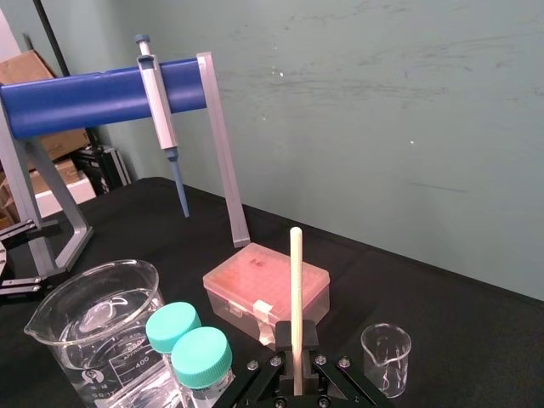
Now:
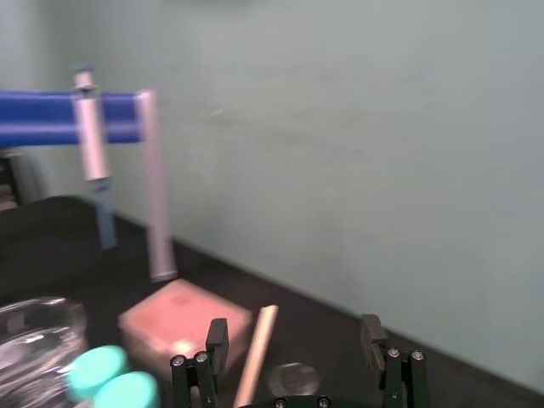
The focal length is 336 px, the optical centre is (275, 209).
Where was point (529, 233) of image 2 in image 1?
out of view
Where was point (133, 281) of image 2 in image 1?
[213, 249]
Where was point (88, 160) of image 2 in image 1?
[157, 131]
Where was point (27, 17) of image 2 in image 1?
[101, 19]
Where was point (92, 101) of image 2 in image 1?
[151, 71]
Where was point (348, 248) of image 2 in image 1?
[437, 203]
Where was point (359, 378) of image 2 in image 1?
[464, 341]
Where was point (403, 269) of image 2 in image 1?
[508, 221]
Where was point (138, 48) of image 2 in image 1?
[196, 24]
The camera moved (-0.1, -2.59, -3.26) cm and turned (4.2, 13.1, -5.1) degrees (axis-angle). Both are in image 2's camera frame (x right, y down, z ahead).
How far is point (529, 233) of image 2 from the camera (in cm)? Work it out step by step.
Same point in image 1: out of view, so can't triangulate
Depth ≈ 56.1 cm
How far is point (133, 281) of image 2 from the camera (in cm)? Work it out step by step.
Same point in image 1: (213, 249)
Lens distortion: small
With the camera's turn undone = (213, 249) rotated by (-4.2, -13.1, 5.1) degrees = (122, 268)
Disparity in y = 268 - 281 = -13 px
Pixels from centre = 268 - 209 = 59 px
Depth = (focal length * move down - pixels from centre * move ahead) / disparity = (336 * (-2.59) - 59 * (-3.26)) / (-13) = (-870.24 - (-192.34)) / (-13) = -677.9 / (-13) = 52.1 cm
